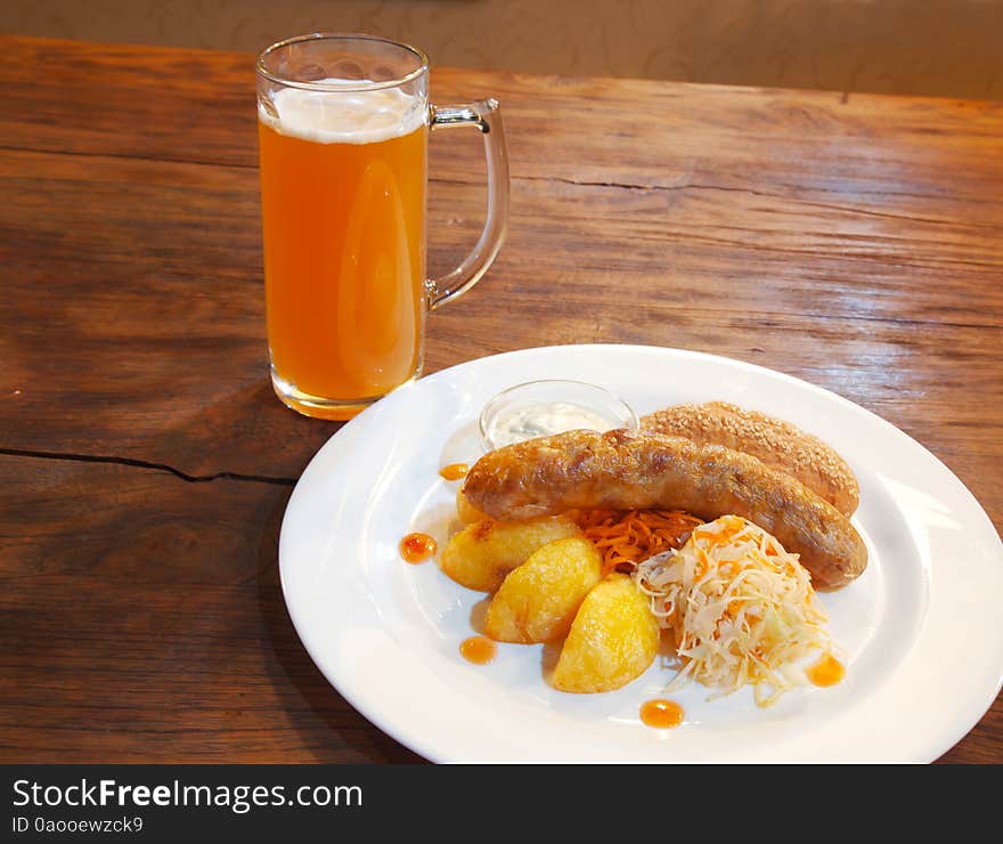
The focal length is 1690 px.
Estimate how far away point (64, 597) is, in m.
0.69
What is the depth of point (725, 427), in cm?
75.6
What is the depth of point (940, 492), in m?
0.75
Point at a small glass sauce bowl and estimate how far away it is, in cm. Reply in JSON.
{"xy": [552, 412], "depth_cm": 79.3}
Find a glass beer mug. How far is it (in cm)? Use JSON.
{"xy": [356, 214], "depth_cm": 75.3}
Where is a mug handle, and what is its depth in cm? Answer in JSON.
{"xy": [496, 196], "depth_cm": 82.2}
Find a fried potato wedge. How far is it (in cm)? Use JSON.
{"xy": [498, 549], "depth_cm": 69.5}
